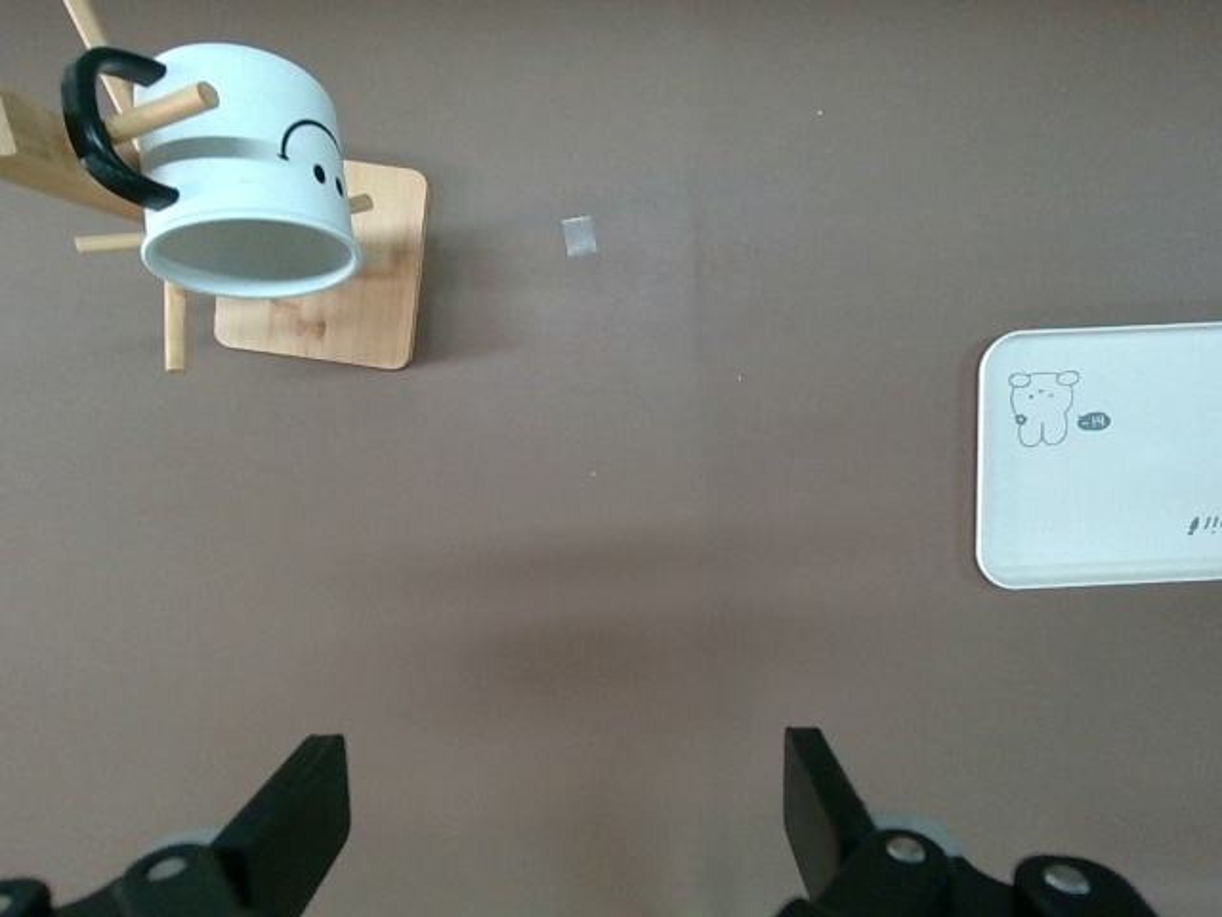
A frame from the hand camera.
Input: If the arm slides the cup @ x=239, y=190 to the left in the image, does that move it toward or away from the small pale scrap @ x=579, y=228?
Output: Away from
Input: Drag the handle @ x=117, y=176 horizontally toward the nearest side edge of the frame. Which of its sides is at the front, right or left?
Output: Left
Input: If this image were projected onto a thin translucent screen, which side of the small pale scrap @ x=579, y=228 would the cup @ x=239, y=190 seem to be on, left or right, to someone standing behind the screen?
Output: Right
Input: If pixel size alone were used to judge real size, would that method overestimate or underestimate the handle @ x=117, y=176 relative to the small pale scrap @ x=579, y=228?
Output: Overestimate
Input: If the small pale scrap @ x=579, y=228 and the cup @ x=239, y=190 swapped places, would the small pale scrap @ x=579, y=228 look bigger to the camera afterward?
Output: Yes
